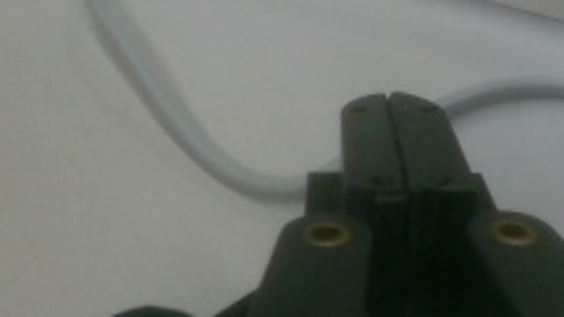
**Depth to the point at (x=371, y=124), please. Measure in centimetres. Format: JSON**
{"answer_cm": 10.8}

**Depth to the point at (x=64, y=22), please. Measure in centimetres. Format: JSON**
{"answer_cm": 27.3}

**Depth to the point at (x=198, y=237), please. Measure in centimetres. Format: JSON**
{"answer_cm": 21.5}

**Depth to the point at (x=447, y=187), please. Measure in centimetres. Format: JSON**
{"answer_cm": 8.1}

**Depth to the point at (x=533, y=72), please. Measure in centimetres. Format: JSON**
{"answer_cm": 23.0}

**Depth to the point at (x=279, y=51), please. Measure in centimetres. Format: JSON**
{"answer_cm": 25.0}

